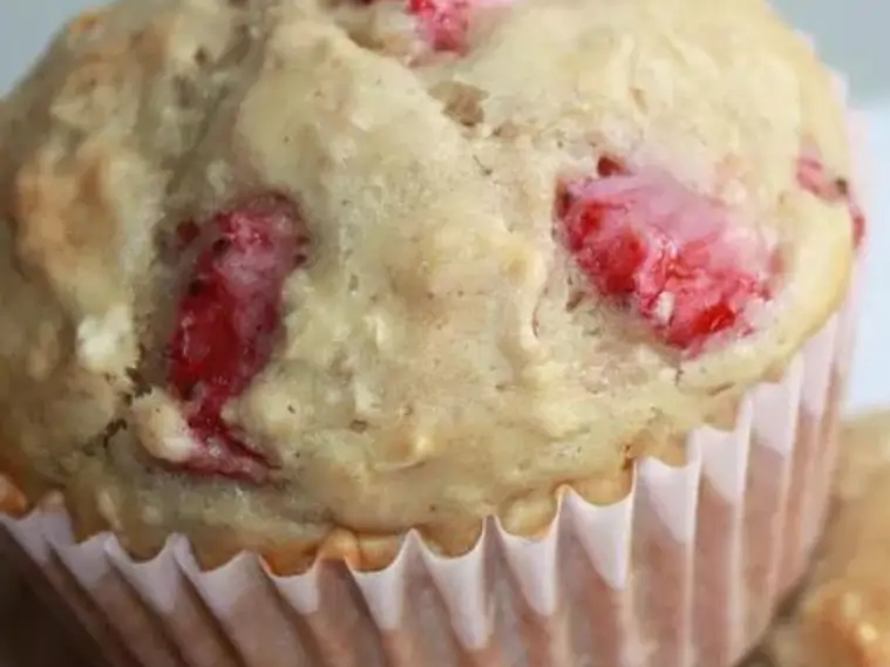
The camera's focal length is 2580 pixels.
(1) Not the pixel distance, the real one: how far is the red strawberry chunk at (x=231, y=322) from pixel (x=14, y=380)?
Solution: approximately 20 mm
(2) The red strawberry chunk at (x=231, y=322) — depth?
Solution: approximately 195 mm
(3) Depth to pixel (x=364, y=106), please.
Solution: approximately 198 mm
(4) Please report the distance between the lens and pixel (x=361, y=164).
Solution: approximately 196 mm
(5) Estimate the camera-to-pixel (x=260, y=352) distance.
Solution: approximately 194 mm
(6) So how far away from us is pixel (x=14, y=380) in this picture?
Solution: approximately 202 mm
